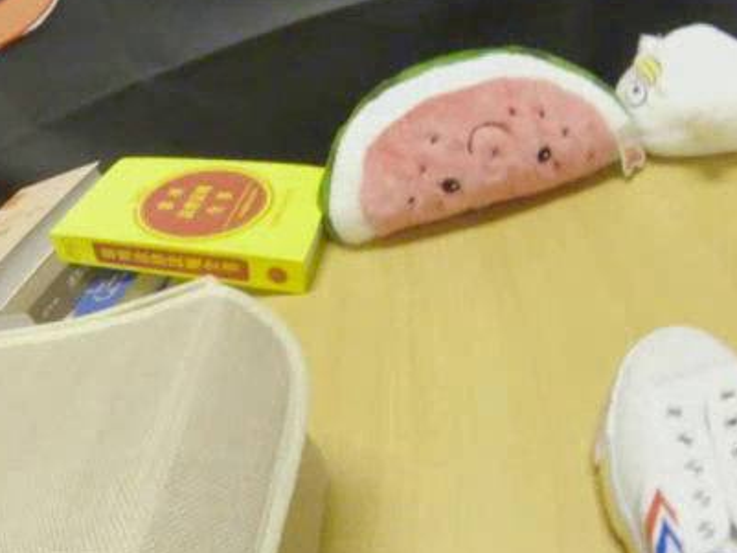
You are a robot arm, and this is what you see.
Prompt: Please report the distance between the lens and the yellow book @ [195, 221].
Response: It's about 54.9cm away.

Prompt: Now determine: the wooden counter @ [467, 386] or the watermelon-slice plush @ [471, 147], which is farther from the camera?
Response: The watermelon-slice plush, I'd say.

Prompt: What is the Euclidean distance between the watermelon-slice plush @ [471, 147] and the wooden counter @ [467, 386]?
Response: 23.3cm

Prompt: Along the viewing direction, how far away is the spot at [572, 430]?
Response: 31.7cm, roughly.

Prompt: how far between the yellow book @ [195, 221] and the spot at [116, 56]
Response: Straight line: 38.1cm.

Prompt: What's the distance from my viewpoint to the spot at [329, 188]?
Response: 54.0cm.

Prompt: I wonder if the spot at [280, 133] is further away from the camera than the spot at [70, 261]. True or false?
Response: true

